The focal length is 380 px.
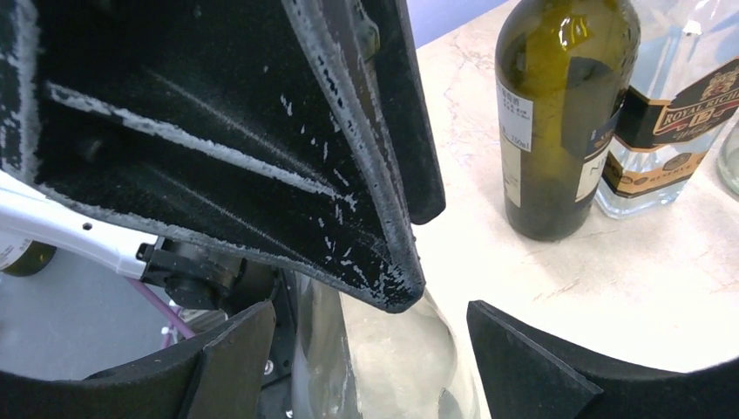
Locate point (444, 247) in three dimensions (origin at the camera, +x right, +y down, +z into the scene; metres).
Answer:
(0.068, 0.033, 0.376)

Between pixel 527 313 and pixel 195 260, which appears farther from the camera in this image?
pixel 527 313

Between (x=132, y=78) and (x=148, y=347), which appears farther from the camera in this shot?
(x=148, y=347)

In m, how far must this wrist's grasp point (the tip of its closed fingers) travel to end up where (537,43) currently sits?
0.161

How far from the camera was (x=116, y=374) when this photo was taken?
73mm

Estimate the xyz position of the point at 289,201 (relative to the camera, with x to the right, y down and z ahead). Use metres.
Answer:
(-0.018, -0.003, 0.079)

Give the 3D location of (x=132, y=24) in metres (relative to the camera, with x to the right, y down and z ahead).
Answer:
(-0.040, -0.031, 0.061)

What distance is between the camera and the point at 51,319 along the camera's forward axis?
19.62 inches

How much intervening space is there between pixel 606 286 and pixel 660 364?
65 millimetres

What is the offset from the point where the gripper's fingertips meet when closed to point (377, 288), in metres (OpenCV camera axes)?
(0.003, -0.019, -0.057)

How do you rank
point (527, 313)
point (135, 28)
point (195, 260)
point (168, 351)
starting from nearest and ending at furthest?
1. point (135, 28)
2. point (168, 351)
3. point (195, 260)
4. point (527, 313)

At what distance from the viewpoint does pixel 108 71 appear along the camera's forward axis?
62 millimetres

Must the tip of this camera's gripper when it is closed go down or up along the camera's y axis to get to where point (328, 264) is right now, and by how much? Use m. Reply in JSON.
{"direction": "up", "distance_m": 0.025}

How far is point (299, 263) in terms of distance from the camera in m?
0.086

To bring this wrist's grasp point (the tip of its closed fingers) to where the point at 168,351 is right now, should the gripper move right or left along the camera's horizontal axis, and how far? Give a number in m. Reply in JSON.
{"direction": "left", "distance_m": 0.047}

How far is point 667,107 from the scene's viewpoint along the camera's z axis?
0.721ft

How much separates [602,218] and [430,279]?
0.166 metres

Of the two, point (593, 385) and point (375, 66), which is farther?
point (375, 66)

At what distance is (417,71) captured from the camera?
0.323ft

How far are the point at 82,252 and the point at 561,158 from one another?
0.348m

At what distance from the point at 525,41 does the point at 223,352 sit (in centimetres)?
20.3

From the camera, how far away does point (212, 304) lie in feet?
1.049

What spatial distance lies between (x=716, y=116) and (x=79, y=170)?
0.322 m

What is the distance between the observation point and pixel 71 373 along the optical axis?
443mm

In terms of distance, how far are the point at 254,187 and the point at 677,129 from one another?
0.894ft

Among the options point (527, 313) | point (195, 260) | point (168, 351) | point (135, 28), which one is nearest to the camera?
point (135, 28)

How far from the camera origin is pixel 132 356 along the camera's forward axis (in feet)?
1.397
